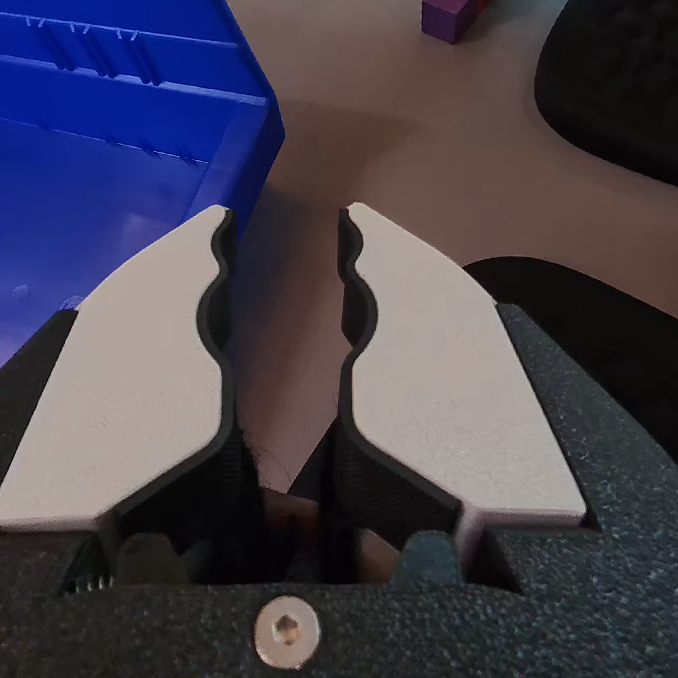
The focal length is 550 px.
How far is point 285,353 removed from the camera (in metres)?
0.232

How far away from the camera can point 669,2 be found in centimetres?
23.7

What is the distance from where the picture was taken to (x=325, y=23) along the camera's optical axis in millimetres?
281

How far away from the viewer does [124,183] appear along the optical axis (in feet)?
0.862

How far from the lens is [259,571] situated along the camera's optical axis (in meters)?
0.199

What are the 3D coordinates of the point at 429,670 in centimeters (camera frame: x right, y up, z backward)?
(0.7, -2.7, -5.4)

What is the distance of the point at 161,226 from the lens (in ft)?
0.831

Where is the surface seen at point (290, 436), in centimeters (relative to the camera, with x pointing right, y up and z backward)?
(-2.1, -3.5, -22.3)

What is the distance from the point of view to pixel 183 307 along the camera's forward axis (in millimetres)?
93

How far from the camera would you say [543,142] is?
0.809 feet

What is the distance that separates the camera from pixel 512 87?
256 millimetres
